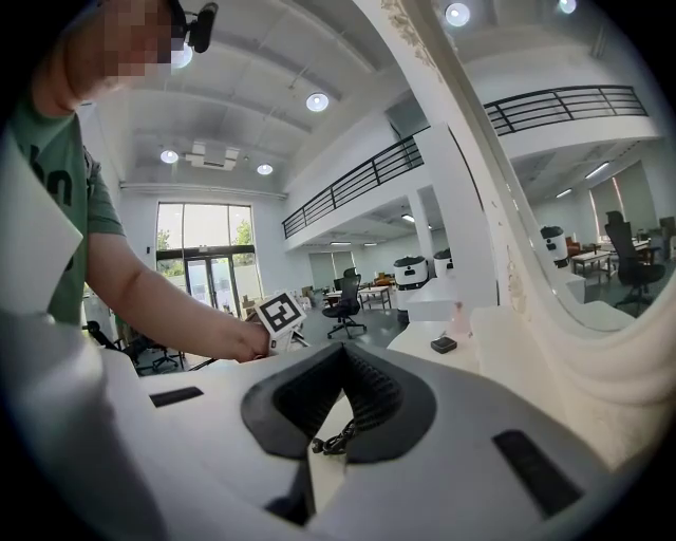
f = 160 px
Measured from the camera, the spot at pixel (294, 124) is 393 centimeters away.
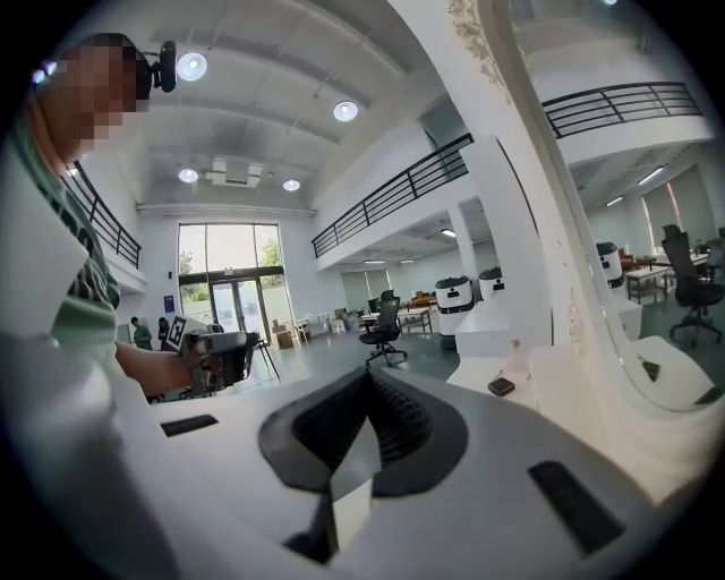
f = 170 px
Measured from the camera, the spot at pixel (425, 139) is 299 centimeters away.
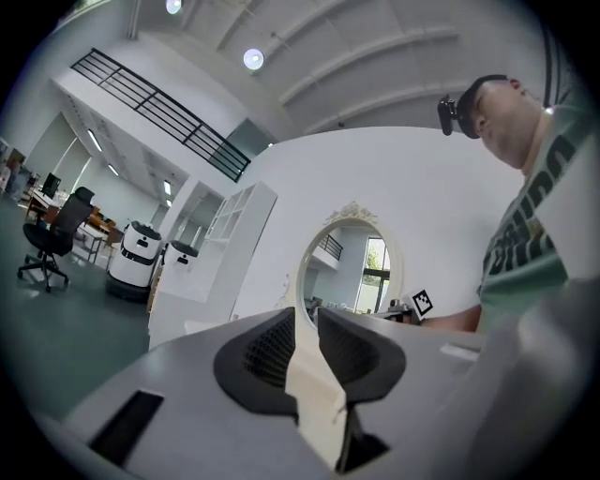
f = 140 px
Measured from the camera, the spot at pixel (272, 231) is 119 centimeters away.
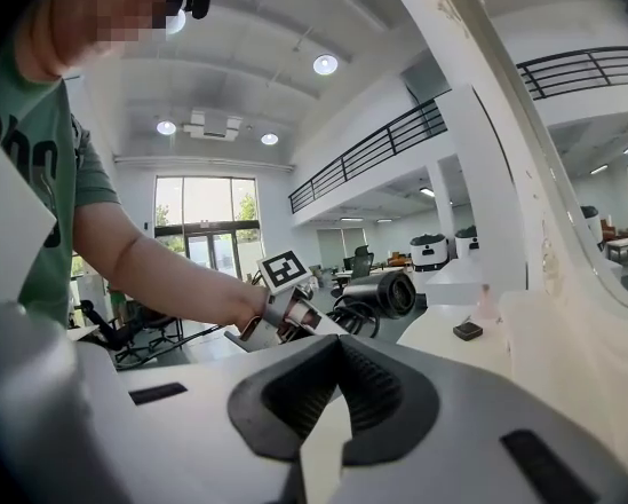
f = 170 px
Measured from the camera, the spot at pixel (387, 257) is 659 centimeters away.
